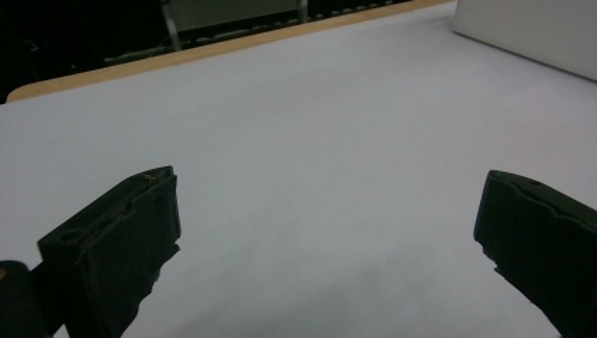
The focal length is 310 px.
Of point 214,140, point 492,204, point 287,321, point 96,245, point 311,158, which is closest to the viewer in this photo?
point 96,245

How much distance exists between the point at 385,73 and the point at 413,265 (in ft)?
0.806

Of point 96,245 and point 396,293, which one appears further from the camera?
point 396,293

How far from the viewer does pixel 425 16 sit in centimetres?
50.4

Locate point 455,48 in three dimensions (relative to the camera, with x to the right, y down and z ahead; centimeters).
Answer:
(20.8, -16.1, 40.3)

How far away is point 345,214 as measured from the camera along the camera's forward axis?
8.04 inches

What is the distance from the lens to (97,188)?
0.743 feet

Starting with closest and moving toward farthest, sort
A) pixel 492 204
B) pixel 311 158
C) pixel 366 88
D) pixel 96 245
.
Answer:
pixel 96 245 < pixel 492 204 < pixel 311 158 < pixel 366 88

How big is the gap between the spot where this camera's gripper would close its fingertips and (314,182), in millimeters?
114

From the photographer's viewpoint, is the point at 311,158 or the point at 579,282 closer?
the point at 579,282

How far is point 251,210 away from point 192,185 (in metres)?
0.053

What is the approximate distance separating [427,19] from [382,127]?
32.6 centimetres

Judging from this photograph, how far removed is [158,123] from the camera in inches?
11.36

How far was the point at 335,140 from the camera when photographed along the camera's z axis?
264 millimetres

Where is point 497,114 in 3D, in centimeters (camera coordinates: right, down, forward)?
(18.9, -5.2, 28.8)

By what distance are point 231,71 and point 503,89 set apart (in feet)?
0.998

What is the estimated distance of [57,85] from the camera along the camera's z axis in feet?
1.267

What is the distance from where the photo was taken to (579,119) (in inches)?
11.06

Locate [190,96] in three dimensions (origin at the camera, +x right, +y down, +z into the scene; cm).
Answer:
(-11.5, -7.8, 32.5)

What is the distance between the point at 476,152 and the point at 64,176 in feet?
1.079

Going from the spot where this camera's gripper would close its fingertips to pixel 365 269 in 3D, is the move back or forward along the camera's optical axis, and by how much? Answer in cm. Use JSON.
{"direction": "forward", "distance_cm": 6.2}

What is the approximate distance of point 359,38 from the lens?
1.432 feet

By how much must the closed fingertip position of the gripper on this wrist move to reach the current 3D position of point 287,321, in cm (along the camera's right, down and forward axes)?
(-1.5, 7.0, 4.1)

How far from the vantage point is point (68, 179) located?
234 millimetres

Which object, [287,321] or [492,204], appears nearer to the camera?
[492,204]

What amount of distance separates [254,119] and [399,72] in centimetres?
18.4

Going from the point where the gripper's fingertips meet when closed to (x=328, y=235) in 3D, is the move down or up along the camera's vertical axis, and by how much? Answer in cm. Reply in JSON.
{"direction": "down", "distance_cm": 3.4}
